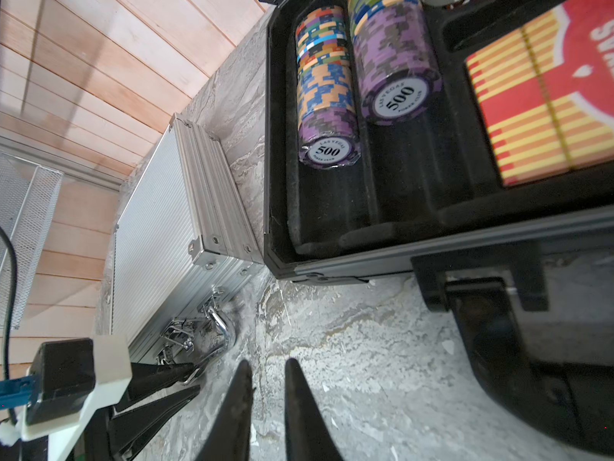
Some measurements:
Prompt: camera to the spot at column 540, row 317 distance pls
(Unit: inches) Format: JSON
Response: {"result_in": 4.8}

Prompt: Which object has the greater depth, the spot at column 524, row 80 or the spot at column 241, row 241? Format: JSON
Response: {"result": "spot at column 241, row 241"}

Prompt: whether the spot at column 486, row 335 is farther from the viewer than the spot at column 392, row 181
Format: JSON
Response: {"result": false}

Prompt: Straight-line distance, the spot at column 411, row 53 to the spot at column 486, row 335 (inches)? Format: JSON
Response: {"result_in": 4.9}

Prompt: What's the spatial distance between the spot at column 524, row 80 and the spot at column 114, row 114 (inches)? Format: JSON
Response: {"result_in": 25.9}

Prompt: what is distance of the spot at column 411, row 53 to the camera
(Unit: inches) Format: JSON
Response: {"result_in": 5.4}

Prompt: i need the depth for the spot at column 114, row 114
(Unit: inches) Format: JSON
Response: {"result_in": 19.7}

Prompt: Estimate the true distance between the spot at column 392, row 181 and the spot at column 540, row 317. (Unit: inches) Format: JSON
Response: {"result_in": 3.3}

